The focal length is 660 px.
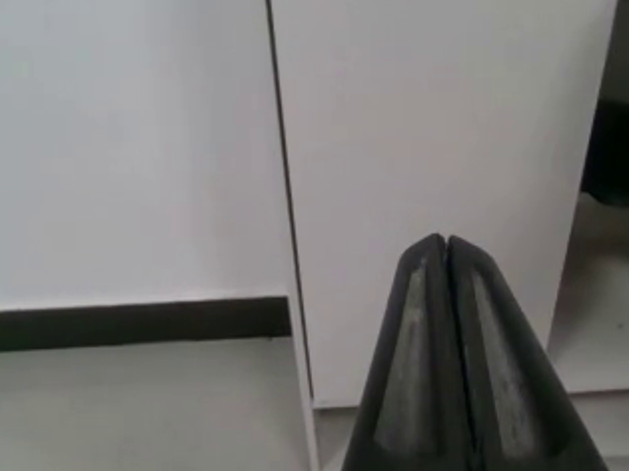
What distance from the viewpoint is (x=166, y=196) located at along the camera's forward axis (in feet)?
2.525

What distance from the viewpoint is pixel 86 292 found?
846 mm

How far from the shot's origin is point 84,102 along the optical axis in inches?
27.85

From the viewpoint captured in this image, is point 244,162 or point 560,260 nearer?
point 560,260

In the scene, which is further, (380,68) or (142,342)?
(142,342)

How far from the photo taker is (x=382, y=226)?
51.2 centimetres

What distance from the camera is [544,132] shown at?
1.522 ft

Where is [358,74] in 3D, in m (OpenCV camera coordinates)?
(0.031, -0.107, 0.445)

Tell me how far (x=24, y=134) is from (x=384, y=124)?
438 mm

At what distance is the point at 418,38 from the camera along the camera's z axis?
0.431 metres

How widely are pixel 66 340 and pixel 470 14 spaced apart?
67.9cm

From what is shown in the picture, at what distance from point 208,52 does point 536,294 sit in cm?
39.7

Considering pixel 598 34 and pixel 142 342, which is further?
pixel 142 342

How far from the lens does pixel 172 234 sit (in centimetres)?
80.0

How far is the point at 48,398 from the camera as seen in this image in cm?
81.4

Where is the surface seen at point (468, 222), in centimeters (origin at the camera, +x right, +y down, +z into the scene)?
(12.2, -1.0, 50.7)

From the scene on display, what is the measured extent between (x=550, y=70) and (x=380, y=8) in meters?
0.124

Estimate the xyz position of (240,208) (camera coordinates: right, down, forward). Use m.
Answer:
(-0.083, -0.030, 0.779)

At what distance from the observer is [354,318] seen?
1.851ft

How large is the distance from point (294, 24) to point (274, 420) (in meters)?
0.481

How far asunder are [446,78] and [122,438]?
553mm
